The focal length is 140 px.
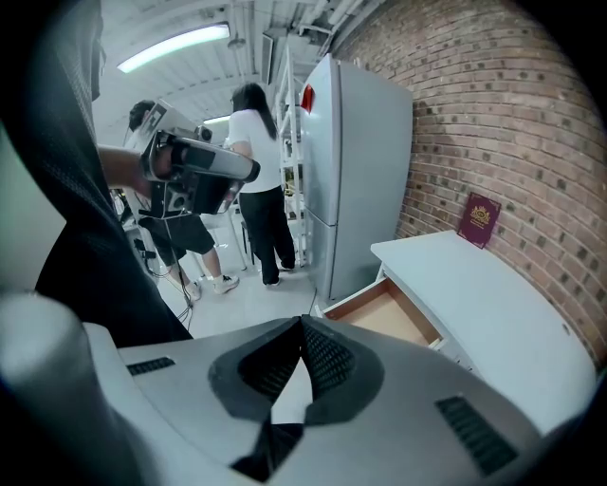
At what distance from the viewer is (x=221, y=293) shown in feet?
3.634

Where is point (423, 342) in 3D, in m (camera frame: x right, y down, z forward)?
(0.411, 0.320, 0.348)

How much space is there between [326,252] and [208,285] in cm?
114.2

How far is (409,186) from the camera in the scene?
2.511ft

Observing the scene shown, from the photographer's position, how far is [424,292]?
28.6 cm

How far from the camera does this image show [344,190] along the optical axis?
0.661 metres

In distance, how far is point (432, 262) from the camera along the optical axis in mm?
372

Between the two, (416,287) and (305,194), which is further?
(305,194)

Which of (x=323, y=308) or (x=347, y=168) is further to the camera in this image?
(x=323, y=308)

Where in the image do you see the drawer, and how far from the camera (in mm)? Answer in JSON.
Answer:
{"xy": [389, 312], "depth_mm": 486}

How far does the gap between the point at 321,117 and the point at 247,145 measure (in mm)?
413

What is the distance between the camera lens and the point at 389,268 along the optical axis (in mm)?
378

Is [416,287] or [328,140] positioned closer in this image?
[416,287]

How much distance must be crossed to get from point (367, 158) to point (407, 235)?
60.2 cm

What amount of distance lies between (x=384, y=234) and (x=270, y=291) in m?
0.969

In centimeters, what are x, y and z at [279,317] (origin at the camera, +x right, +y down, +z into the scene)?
(-16.3, 50.0, 96.6)

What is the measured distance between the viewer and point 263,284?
1226 millimetres

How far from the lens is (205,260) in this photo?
3.198 feet
